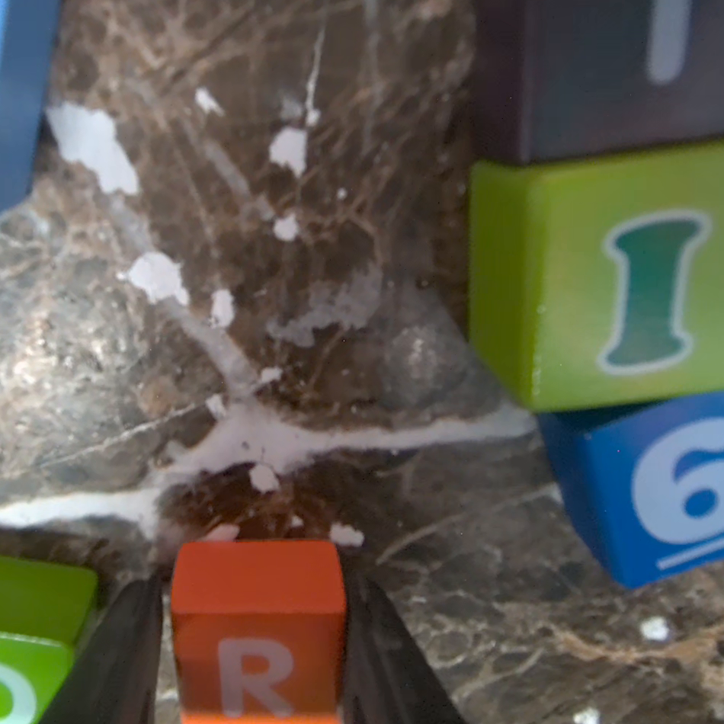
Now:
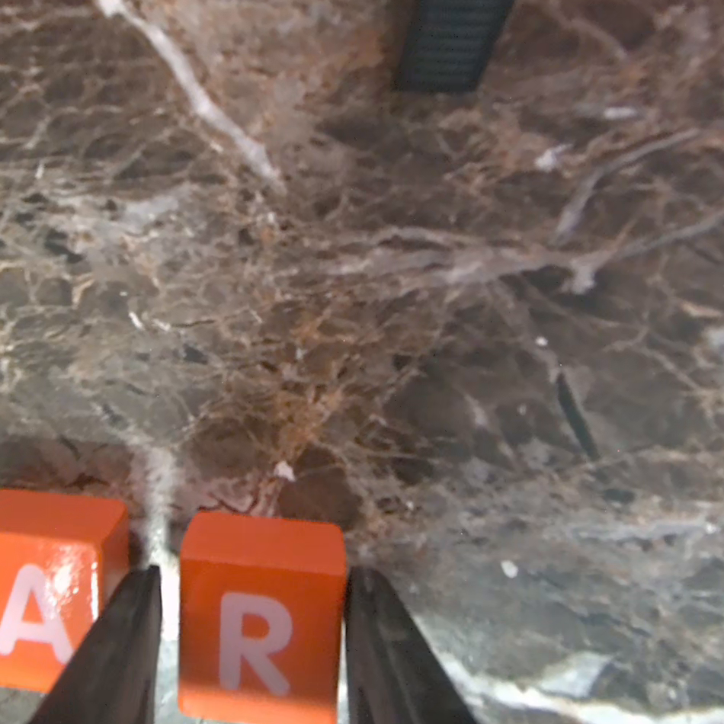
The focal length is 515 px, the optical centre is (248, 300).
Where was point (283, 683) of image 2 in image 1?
moved
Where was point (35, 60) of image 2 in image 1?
out of view
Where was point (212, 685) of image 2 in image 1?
moved
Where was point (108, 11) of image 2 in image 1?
out of view
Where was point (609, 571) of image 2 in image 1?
out of view
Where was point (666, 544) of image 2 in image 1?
out of view
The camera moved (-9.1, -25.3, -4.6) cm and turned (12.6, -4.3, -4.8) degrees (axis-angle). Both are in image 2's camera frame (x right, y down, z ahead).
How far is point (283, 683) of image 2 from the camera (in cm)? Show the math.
Match in image 1: it moved, so can't triangulate
Estimated depth ~ 8.6 cm
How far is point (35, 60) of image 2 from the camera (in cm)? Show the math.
Match in image 1: out of view, so can't triangulate
Estimated depth ~ 9.6 cm
